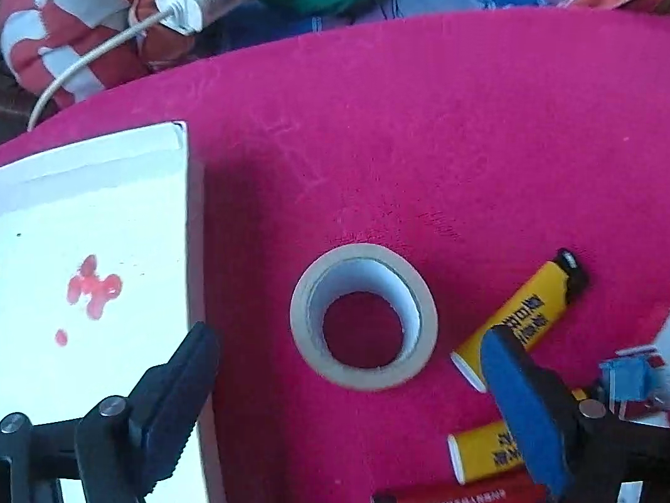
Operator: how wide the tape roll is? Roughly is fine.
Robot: 48 mm
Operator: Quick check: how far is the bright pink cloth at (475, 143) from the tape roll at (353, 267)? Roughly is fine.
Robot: The distance is about 110 mm.
